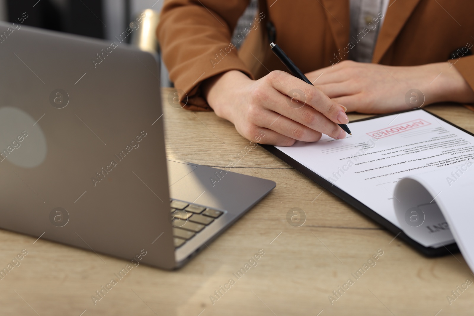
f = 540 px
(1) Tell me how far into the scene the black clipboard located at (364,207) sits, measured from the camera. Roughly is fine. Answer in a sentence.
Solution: Seen from the camera, the black clipboard located at (364,207) lies at a depth of 0.63 metres.
